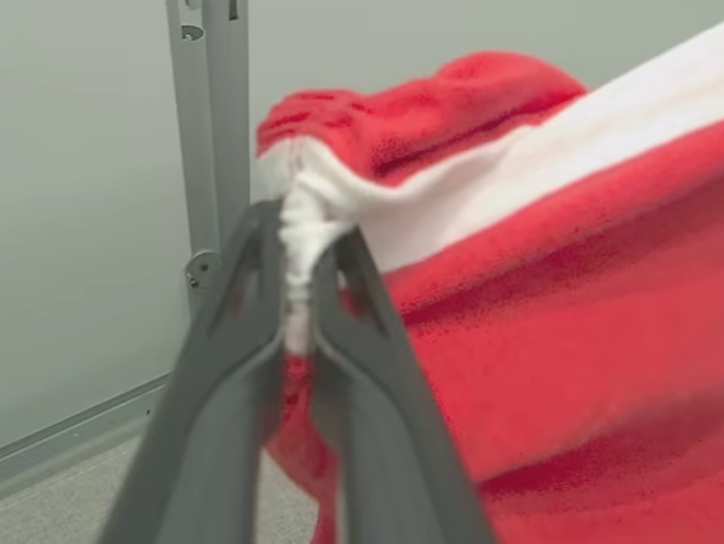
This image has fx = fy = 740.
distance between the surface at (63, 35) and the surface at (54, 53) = 1.5 cm
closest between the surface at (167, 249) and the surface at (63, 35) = The surface at (63, 35)
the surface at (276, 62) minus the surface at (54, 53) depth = 12.3 cm
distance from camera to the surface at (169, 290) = 70.5 cm
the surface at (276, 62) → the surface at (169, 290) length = 24.7 cm
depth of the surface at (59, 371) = 68.7 cm
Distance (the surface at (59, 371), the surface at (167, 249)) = 16.1 cm
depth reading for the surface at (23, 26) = 46.4 cm
